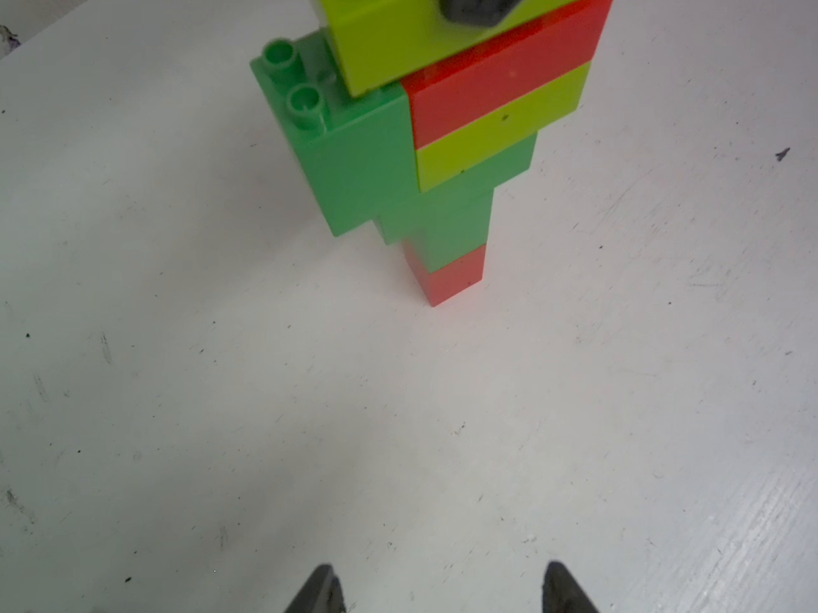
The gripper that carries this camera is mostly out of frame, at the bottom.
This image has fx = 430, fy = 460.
The remaining forward travel before the fingers are even with the green block at pixel (352, 137) is 49 mm.
To center the green brick at pixel (497, 175) on the tool axis, the gripper moves 20 mm right and 68 mm up.
The gripper is lined up with the green block at pixel (352, 137) once it moves 21 mm left and 82 mm up.
In the gripper's forward direction, the gap from the tips to the green brick at pixel (497, 175) measures 101 mm.
